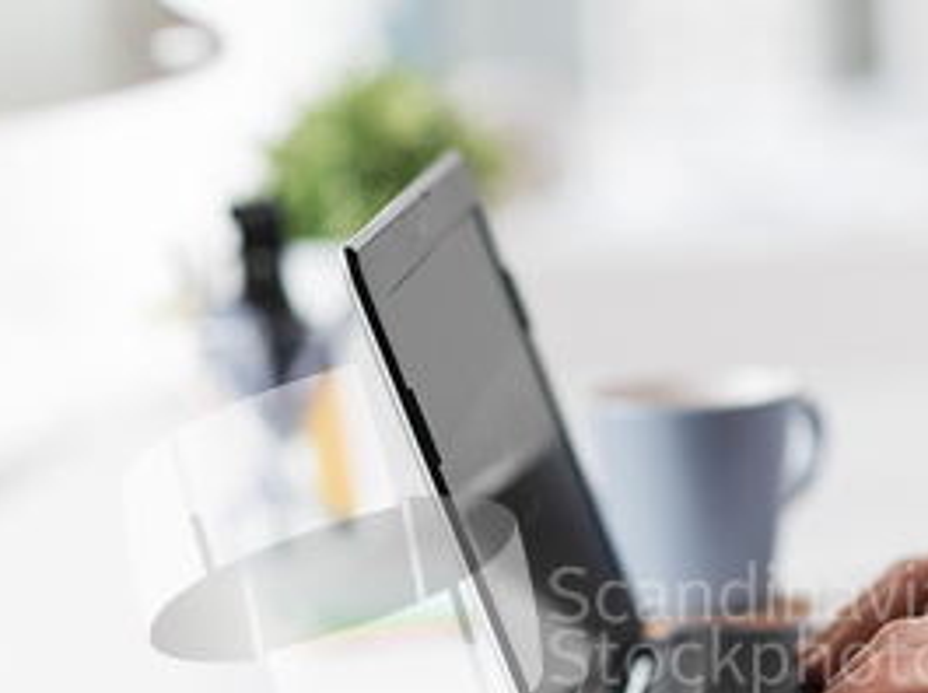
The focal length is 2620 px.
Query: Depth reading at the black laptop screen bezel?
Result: roughly 30.7 in
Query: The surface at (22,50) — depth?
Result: roughly 31.4 in
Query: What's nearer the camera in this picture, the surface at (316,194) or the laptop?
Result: the laptop
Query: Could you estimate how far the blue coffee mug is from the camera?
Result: roughly 39.4 in
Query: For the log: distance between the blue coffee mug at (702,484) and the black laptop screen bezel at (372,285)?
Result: roughly 10.0 in
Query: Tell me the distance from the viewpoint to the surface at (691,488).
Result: roughly 39.4 in
